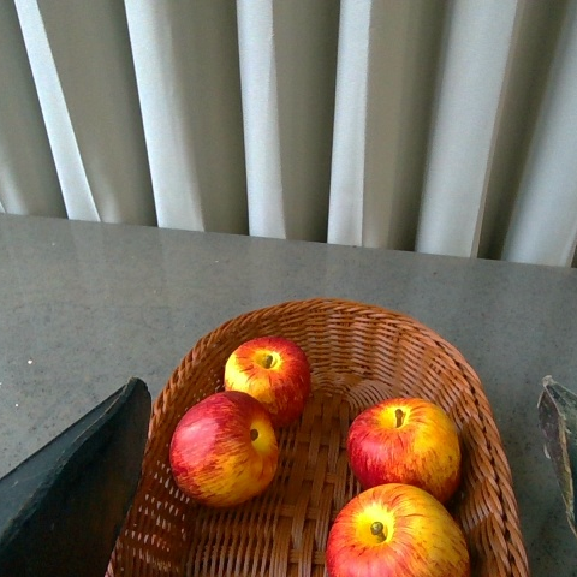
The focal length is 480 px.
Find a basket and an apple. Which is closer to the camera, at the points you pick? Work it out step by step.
Basket: at (370, 354), depth: about 44.4 cm
Apple: at (222, 451), depth: about 29.1 cm
Depths: 29.1 < 44.4
Closer: apple
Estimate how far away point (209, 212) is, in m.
0.74
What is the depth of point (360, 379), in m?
0.44
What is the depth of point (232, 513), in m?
0.33
